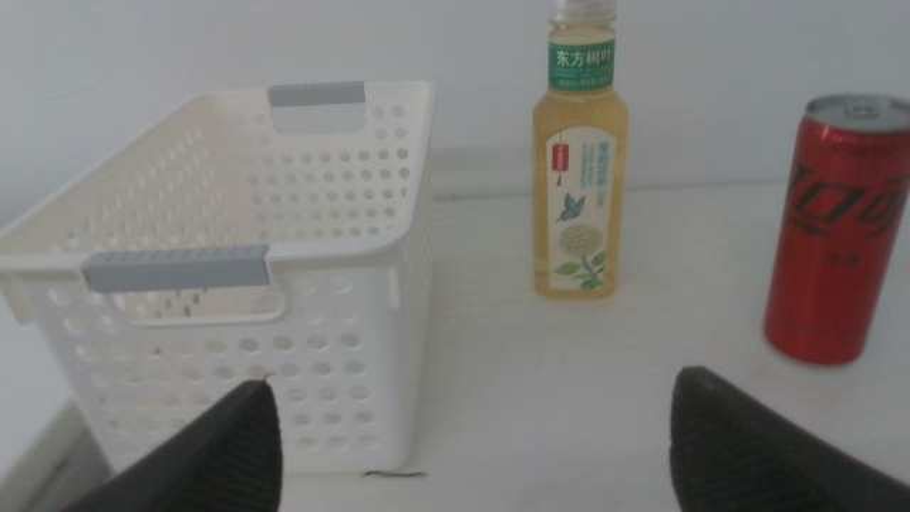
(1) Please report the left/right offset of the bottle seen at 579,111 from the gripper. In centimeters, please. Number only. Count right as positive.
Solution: 7.2
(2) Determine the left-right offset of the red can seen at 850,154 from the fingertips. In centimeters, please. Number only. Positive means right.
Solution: 18.9
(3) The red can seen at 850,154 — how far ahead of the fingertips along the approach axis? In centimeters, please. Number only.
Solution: 21.2
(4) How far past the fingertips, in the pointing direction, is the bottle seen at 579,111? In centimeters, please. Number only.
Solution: 30.1
